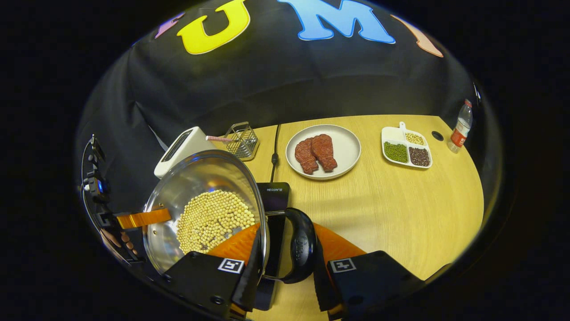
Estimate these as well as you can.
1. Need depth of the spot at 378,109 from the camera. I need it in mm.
It's roughly 420 mm from the lens.
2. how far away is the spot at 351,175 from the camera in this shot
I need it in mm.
Estimated at 317 mm.
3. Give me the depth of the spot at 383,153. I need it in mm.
304 mm from the camera.
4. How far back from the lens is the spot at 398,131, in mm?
335 mm, roughly.
